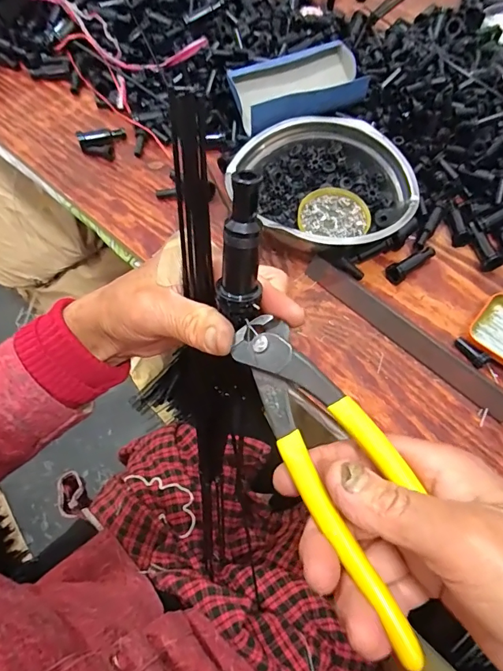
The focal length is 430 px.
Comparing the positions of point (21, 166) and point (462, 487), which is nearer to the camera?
point (462, 487)

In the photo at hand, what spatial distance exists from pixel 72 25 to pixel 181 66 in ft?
0.703

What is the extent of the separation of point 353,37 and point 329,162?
0.276m

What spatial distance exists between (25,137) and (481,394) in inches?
27.83

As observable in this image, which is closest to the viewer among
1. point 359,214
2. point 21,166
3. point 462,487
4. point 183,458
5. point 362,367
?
point 462,487

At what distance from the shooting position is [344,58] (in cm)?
61.3

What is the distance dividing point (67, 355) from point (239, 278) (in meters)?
0.146

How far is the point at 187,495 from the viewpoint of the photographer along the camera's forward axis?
1.774ft

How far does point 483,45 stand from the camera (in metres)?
0.698

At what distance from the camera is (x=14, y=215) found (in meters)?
0.939

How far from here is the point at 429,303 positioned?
19.74 inches

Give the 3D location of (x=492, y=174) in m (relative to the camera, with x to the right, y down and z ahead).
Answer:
(0.300, -0.199, 0.542)

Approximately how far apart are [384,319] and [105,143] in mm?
462

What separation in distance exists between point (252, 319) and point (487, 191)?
46.9 centimetres

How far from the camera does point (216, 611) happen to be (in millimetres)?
407

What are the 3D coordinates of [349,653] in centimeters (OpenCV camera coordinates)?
(10.6, 34.4, 44.1)

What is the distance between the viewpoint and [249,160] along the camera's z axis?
1.824 ft

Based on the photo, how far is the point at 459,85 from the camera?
0.569 meters

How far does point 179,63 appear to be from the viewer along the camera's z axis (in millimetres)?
652

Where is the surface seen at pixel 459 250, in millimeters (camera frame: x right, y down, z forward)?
(263, -105, 544)

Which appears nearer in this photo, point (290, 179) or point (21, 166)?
point (290, 179)

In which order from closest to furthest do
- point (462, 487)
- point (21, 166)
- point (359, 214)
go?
point (462, 487)
point (359, 214)
point (21, 166)

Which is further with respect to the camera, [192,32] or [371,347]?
[192,32]
